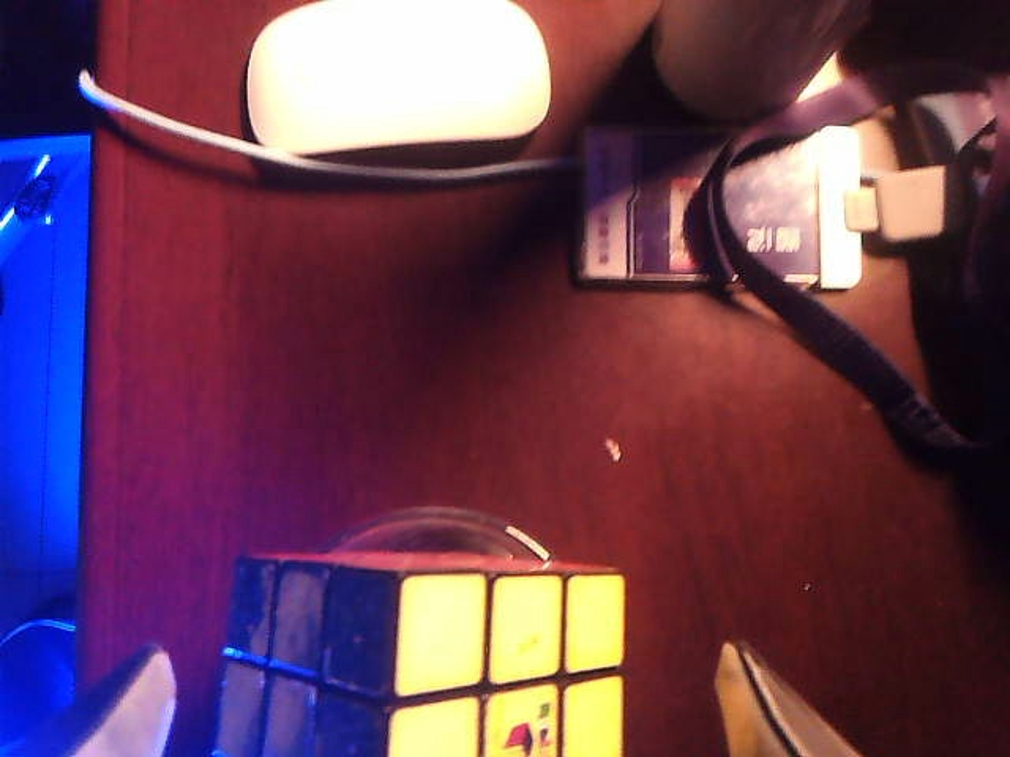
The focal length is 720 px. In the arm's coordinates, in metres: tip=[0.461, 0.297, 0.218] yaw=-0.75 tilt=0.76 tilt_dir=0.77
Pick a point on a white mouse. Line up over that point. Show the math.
White mouse: at (349, 74)
Going straight down, the gripper lands at: (453, 633)
Error right in the image: about -0.050 m
Error up in the image: about 0.180 m
Image right, in the arm's axes = (cos(yaw), sin(yaw)) = (cos(-0.75), sin(-0.75)) = (0.732, -0.682)
Image up, in the arm's axes = (-sin(yaw), cos(yaw)) = (0.682, 0.732)
Move = error right * image right + error up * image up = -0.050 * (0.732, -0.682) + 0.180 * (0.682, 0.732) = (0.086, 0.166) m
Target = tip + move = (0.461, 0.297) + (0.086, 0.166) = (0.547, 0.463) m
Length of the move = sqrt(0.086^2 + 0.166^2) = 0.187 m
Lined up before moving (within 0.02 m)? 0.187 >= 0.02, so no
